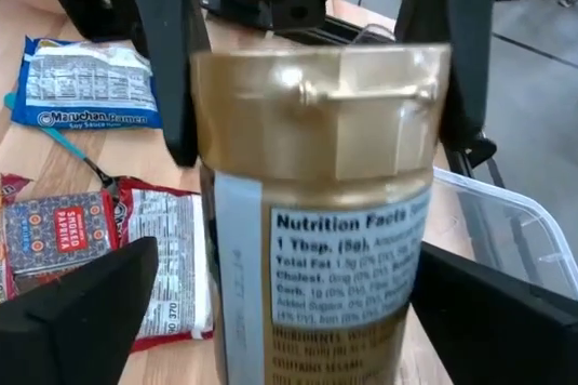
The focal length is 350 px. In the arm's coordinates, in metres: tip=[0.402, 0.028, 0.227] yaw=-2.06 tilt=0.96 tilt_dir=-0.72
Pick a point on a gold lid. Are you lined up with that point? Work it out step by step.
Gold lid: pixel (322, 93)
Going straight down, the gripper lands at: (281, 252)
Offset right in the image ≈ -0.017 m (as if seen from straight overhead; perspective puts the point's pixel right of the landing spot)
Offset up in the image ≈ 0.004 m
Image right, in the arm's axes = (cos(yaw), sin(yaw)) = (cos(-2.06), sin(-2.06)) = (-0.470, -0.883)
Image up, in the arm's axes = (-sin(yaw), cos(yaw)) = (0.883, -0.470)
Move = offset right × image right + offset up × image up = -0.017 × (-0.470, -0.883) + 0.004 × (0.883, -0.470) = (0.012, 0.013) m
Goal = tip + move = (0.402, 0.028) + (0.012, 0.013) = (0.414, 0.041) m
Length of the move = √(0.012² + 0.013²) = 0.018 m
Lined up (within 0.02 m)? 0.018 < 0.02, so yes
